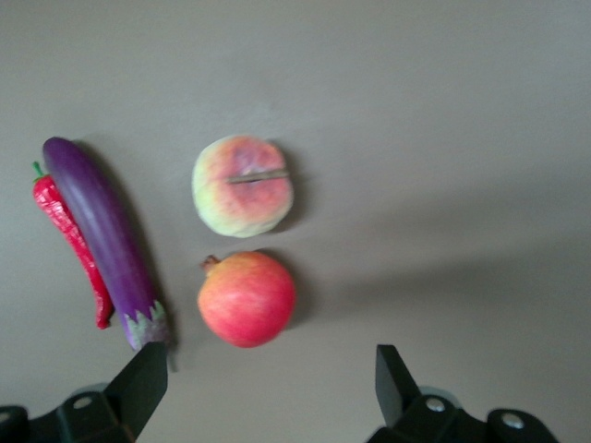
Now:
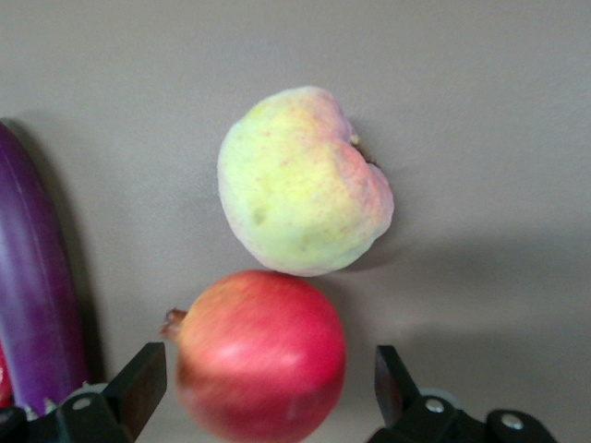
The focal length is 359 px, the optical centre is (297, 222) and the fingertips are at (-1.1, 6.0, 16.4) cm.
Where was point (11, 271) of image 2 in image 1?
[103, 238]
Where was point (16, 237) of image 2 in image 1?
[102, 216]
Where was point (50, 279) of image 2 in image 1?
[126, 240]
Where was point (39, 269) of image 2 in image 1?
[119, 234]
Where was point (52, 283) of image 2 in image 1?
[128, 243]
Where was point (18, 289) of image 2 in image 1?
[108, 248]
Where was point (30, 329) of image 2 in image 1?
[120, 270]
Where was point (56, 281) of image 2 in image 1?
[130, 241]
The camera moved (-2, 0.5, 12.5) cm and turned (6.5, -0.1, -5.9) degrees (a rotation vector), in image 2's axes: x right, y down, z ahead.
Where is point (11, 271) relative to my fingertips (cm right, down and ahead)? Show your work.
Same point in image 1: (103, 238)
Lens distortion: small
Corrected for the turn = (103, 238) rotated by (-6.5, 0.1, 5.9) degrees = (99, 259)
Disparity in x = 99 − 11 = 88 px
Pixels from centre = 99 − 297 = -198 px
Depth = (focal length × move right − pixels from centre × move ahead) / disparity = (359 × (-2) − (-198) × 12.5) / 88 = (-718 − (-2475)) / 88 = 1757 / 88 = 20.0 cm
Right of the camera ≈ -16.2 cm
Down from the camera ≈ 2.8 cm
Offset = (right, down, depth) − fingertips = (-16.2, 2.8, 20.0) − (-1.1, 6.0, 16.4) = (-15.1, -3.2, 3.6) cm
Would closing now pinch that exact spot? no
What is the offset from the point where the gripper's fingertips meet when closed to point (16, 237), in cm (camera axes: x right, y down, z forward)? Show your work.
Same point in image 1: (102, 216)
Lens distortion: small
Corrected for the turn = (102, 216) rotated by (-6.5, 0.1, 5.9) degrees = (102, 237)
Disparity in x = 102 − 16 = 86 px
Pixels from centre = 102 − 297 = -195 px
Depth = (focal length × move right − pixels from centre × move ahead) / disparity = (359 × (-2) − (-195) × 12.5) / 86 = (-718 − (-2437.5)) / 86 = 1719.5 / 86 = 20.0 cm
Right of the camera ≈ -15.9 cm
Down from the camera ≈ 0.8 cm
Offset = (right, down, depth) − fingertips = (-15.9, 0.8, 20.0) − (-1.1, 6.0, 16.4) = (-14.8, -5.2, 3.6) cm
Would closing now pinch that exact spot? no
